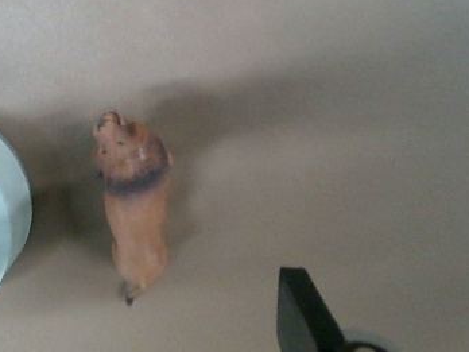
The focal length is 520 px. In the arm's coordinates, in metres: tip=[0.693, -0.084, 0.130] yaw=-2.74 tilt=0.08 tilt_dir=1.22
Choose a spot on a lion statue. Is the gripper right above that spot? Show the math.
Lion statue: pixel (134, 208)
Spot straight below the gripper: (144, 213)
Gap right in the picture ~ -0.004 m
Gap up in the picture ~ 0.004 m
Picture right, in the arm's axes = (cos(yaw), sin(yaw)) = (cos(-2.74), sin(-2.74)) = (-0.920, -0.391)
Picture up, in the arm's axes = (-sin(yaw), cos(yaw)) = (0.391, -0.920)
Move = gap right * picture right + gap up * picture up = -0.004 * (-0.920, -0.391) + 0.004 * (0.391, -0.920) = (0.005, -0.002) m
Goal = tip + move = (0.693, -0.084) + (0.005, -0.002) = (0.698, -0.086) m
Length of the move = sqrt(0.005**2 + (-0.002)**2) = 0.005 m
Lined up (within 0.02 m)? 0.005 < 0.02, so yes
